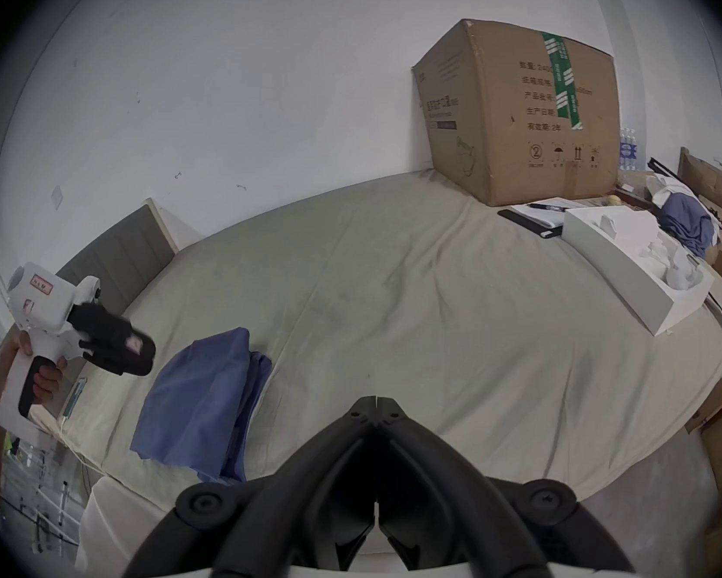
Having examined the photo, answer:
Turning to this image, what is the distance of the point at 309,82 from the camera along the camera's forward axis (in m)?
0.82

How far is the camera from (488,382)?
0.738 ft

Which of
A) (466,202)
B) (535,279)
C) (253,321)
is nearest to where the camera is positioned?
(535,279)

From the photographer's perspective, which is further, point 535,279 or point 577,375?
point 535,279

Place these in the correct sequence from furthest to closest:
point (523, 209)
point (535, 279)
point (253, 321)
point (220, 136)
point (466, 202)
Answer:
point (220, 136) > point (466, 202) > point (523, 209) > point (253, 321) > point (535, 279)

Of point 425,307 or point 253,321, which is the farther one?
point 253,321

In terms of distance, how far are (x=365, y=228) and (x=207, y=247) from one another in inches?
31.27

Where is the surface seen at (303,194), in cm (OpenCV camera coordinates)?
(-27.8, -45.7, 112.5)

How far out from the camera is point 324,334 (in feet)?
1.14

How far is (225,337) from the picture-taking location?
0.30 meters

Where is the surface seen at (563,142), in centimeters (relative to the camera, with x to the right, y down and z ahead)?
(53.1, -39.8, 43.4)

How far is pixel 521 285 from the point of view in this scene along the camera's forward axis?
0.32 meters

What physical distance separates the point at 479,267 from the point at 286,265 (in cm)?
41.1

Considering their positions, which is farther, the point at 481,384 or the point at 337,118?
the point at 337,118

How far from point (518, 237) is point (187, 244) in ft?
5.20

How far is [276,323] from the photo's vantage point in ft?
1.30

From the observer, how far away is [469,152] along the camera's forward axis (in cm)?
59.3

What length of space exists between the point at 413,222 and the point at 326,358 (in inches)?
15.75

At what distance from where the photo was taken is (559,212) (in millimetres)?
427

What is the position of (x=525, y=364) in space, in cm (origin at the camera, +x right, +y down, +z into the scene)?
(18.1, 8.3, 22.5)

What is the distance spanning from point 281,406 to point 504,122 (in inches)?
27.96

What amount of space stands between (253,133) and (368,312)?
1077 mm

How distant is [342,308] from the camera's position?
15.10 inches
